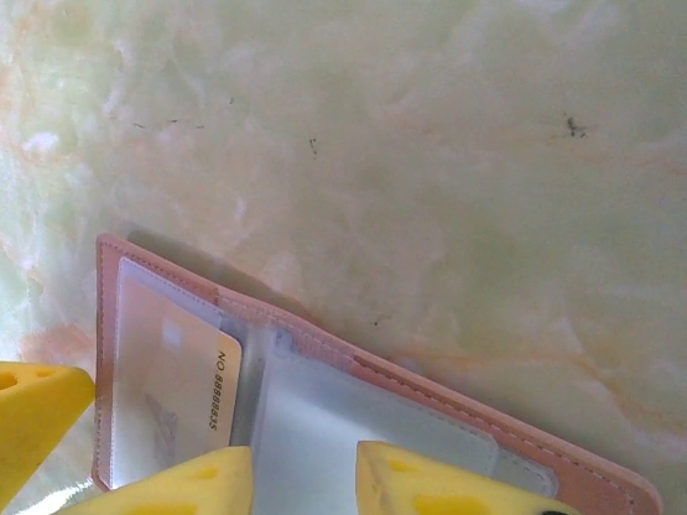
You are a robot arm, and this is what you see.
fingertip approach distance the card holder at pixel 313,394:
25 mm
